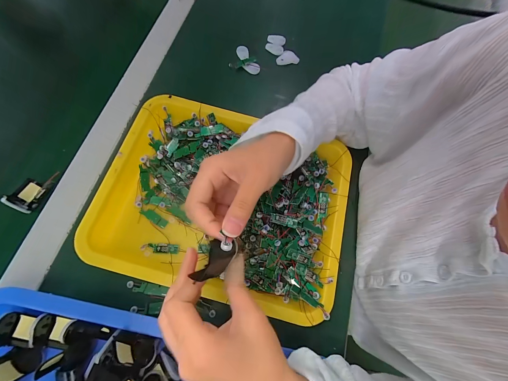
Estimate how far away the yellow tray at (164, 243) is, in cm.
31.0
